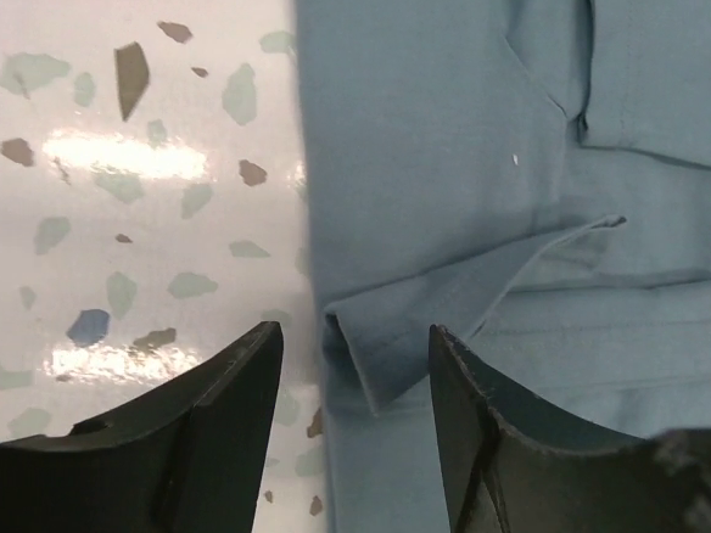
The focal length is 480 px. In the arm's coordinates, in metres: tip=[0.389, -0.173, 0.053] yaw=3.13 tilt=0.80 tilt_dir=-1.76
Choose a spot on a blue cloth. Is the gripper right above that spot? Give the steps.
Blue cloth: at (533, 146)
Spot straight below the gripper: (348, 326)
Offset right in the image ≈ 0.081 m
Offset up in the image ≈ 0.069 m
Image right, in the arm's axes = (cos(yaw), sin(yaw)) = (cos(3.13), sin(3.13)) = (-1.000, 0.012)
Image up, in the arm's axes = (-sin(yaw), cos(yaw)) = (-0.012, -1.000)
Move = offset right · image right + offset up · image up = 0.081 · (-1.000, 0.012) + 0.069 · (-0.012, -1.000) = (-0.082, -0.068) m
New position = tip + move = (0.389, -0.173) + (-0.082, -0.068) = (0.307, -0.241) m
Distance to move = √((-0.082)² + (-0.068)²) = 0.107 m
Lined up (within 0.02 m)? 0.107 ≥ 0.02, so no
